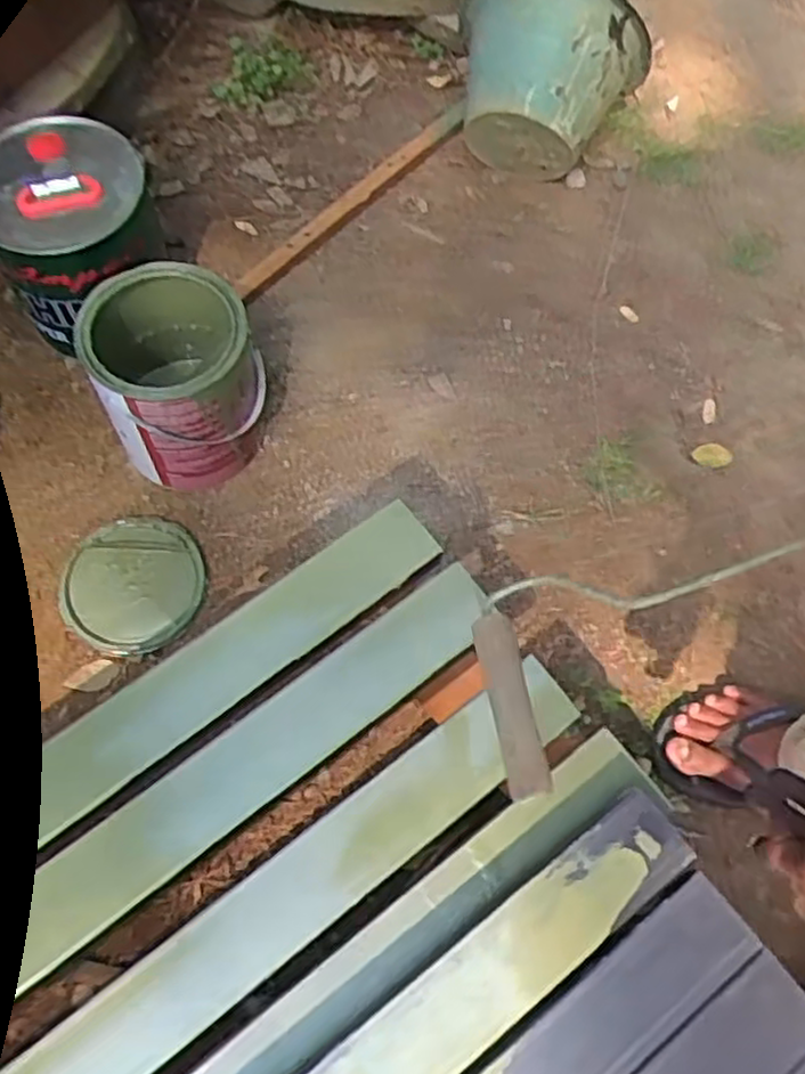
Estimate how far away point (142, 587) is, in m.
0.914
